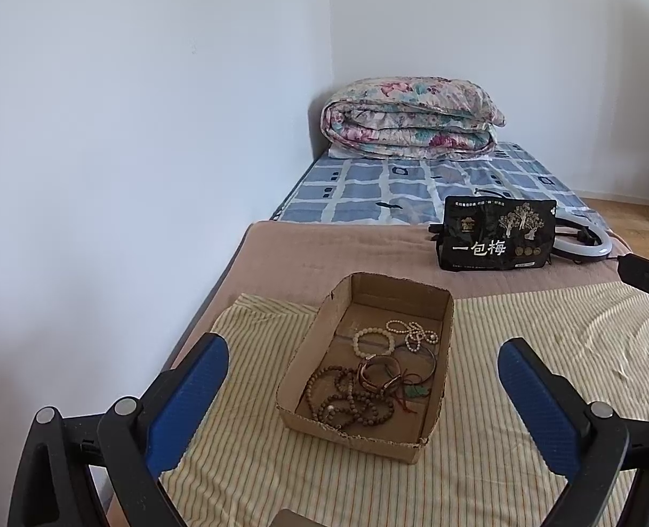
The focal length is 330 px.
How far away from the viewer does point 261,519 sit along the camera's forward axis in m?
0.268

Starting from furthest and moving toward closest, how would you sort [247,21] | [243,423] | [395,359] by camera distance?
[247,21], [395,359], [243,423]

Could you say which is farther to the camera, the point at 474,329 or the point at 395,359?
the point at 474,329

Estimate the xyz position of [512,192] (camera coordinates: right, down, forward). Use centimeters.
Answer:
(61.4, -23.2, 93.9)

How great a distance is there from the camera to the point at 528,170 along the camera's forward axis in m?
1.132

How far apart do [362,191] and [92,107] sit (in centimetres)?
80.7

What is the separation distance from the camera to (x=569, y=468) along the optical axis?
5.5cm

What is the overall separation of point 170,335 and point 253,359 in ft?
0.504

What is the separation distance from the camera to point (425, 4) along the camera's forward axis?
122.6 cm

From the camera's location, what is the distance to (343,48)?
144.7cm

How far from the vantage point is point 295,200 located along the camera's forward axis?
97.9 centimetres

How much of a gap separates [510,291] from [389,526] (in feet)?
1.477

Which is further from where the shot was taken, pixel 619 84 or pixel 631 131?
pixel 631 131

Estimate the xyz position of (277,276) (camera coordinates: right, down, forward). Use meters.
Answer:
(-0.089, 0.025, 0.622)

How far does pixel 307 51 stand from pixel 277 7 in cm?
35.7

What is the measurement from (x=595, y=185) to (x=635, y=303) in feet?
5.428

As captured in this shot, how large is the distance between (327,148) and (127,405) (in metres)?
1.428

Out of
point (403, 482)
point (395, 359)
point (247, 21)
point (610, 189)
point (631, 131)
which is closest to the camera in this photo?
point (403, 482)

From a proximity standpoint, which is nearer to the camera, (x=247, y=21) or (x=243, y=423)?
(x=243, y=423)

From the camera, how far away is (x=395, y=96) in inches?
43.50

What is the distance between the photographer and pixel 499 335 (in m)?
0.448

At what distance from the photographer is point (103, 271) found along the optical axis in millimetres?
347

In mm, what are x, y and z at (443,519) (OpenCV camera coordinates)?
(112, 269, 248)
